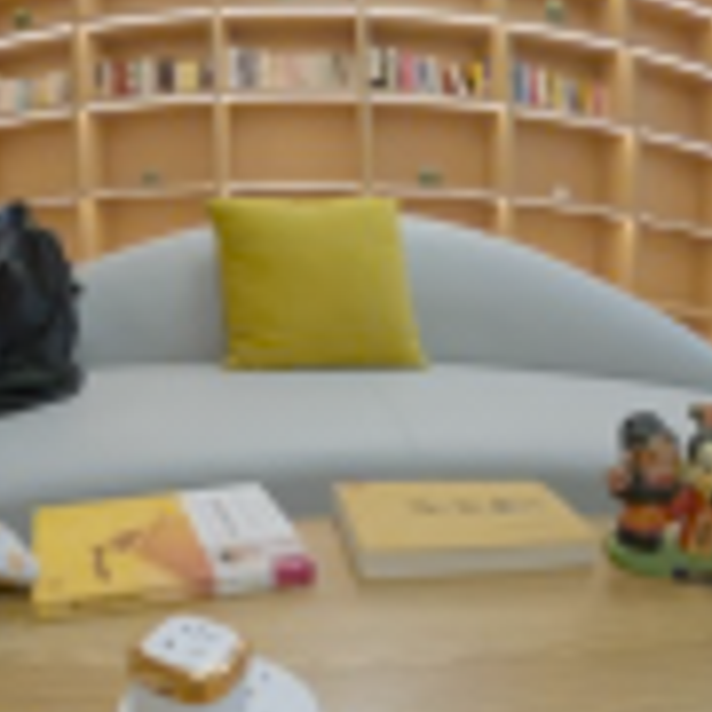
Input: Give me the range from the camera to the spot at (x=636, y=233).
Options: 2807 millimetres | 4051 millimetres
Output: 2807 millimetres
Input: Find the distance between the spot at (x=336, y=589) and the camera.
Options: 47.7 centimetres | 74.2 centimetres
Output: 47.7 centimetres
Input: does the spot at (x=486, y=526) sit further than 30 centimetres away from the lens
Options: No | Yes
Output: Yes
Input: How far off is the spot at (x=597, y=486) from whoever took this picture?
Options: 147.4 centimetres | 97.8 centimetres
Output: 97.8 centimetres
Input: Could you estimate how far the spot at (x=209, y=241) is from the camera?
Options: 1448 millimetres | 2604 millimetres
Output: 1448 millimetres
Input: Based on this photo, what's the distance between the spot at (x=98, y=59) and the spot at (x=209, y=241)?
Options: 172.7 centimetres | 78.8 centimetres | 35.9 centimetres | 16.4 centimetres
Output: 172.7 centimetres
